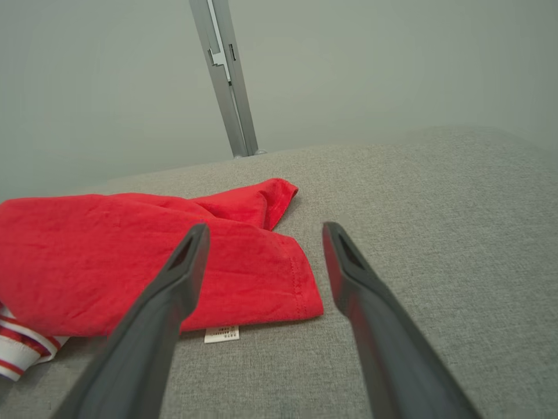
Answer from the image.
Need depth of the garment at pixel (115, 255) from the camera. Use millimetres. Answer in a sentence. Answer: It's roughly 203 millimeters from the lens.
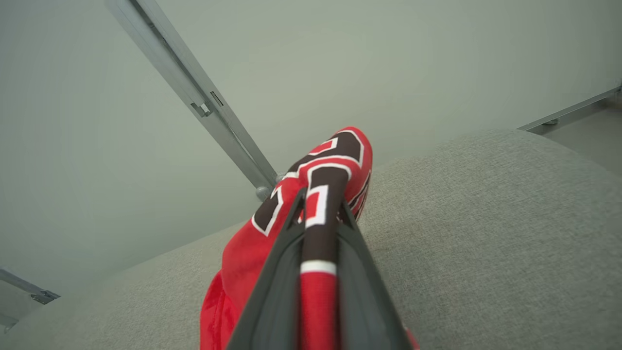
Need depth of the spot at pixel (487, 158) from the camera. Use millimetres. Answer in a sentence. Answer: It's roughly 247 millimeters from the lens.
